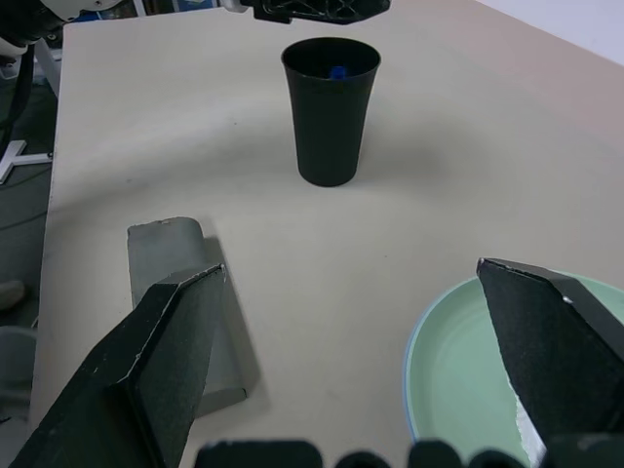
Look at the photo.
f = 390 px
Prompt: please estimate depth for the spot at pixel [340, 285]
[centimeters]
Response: Roughly 30 centimeters.

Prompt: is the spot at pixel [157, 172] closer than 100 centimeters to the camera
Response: Yes.

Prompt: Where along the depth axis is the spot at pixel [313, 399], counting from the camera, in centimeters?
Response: Roughly 24 centimeters.

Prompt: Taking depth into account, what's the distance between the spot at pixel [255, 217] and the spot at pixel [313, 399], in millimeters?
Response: Roughly 174 millimeters.

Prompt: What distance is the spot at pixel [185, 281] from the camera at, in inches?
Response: Roughly 3 inches.

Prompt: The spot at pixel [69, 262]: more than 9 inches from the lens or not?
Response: Yes.

